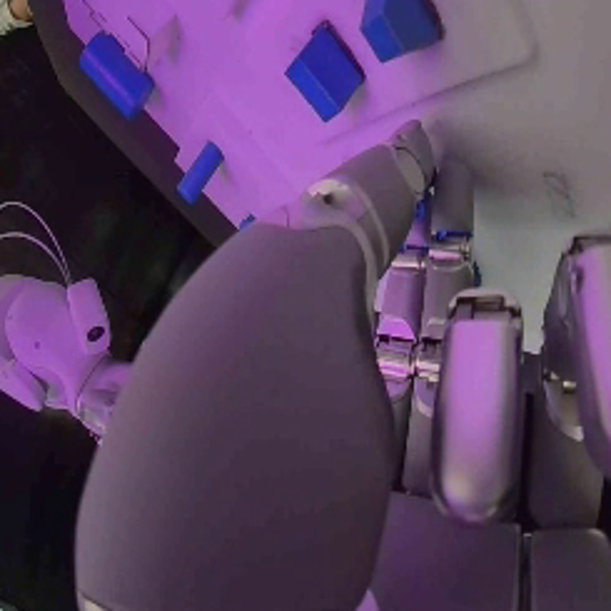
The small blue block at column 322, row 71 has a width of 2.1 cm.
